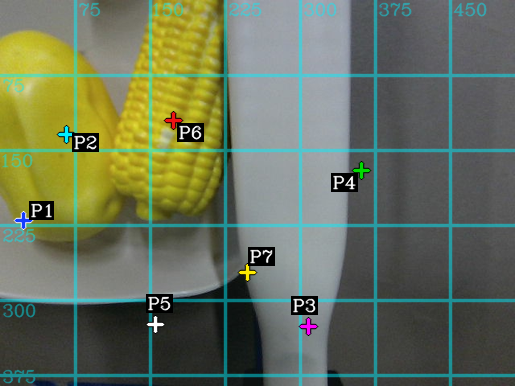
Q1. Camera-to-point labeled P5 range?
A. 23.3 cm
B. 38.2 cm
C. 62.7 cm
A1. A. 23.3 cm

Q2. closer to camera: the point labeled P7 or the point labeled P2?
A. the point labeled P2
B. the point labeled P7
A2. B. the point labeled P7

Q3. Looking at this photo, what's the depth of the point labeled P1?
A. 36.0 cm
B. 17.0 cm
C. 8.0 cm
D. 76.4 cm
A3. B. 17.0 cm

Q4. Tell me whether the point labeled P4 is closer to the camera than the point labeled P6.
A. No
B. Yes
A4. A. No

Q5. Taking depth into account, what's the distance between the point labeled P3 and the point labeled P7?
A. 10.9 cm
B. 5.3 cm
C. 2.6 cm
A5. C. 2.6 cm

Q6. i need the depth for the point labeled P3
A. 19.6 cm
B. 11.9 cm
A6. B. 11.9 cm

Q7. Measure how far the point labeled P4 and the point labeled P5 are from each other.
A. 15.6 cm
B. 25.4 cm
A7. A. 15.6 cm

